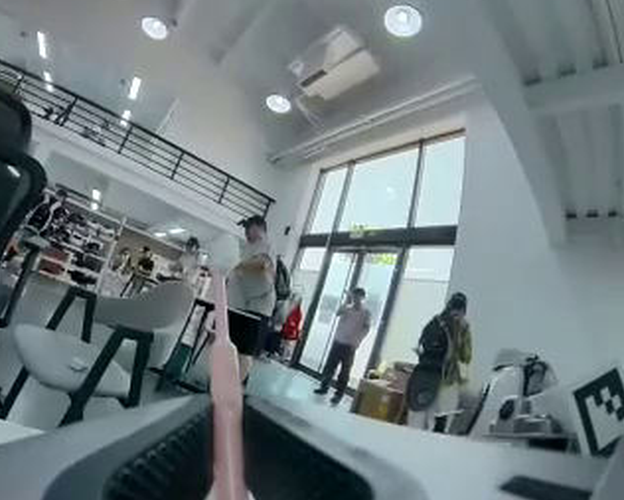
measured depth of the point at (202, 87) - 5.95 m
measured depth of the point at (247, 109) - 6.54 m
measured depth of the point at (129, 145) - 5.17 m
measured depth of the point at (496, 265) - 3.30 m
measured depth of the point at (388, 297) - 4.64 m
measured depth of the point at (312, 78) - 4.66 m
estimated depth of the point at (364, 155) - 6.16 m
Euclidean distance the point at (312, 78) to the point at (364, 155) - 2.02 m
